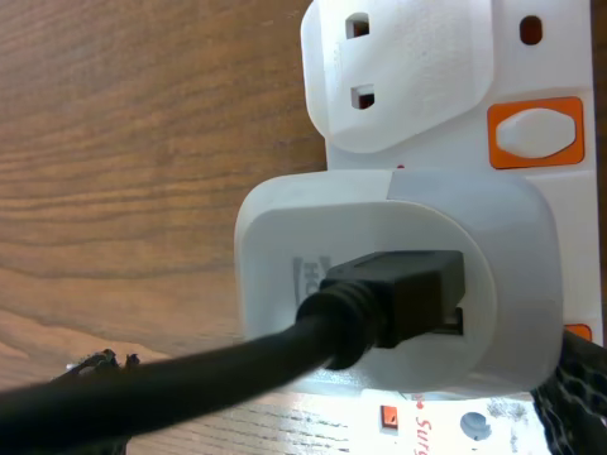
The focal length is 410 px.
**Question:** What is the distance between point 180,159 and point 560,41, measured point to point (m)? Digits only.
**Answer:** 0.135

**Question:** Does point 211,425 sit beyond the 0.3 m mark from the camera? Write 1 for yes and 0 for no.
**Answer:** 0

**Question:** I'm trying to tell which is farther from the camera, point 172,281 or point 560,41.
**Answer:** point 172,281

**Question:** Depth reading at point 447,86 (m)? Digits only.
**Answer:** 0.095

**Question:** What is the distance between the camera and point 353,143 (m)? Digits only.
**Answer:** 0.108

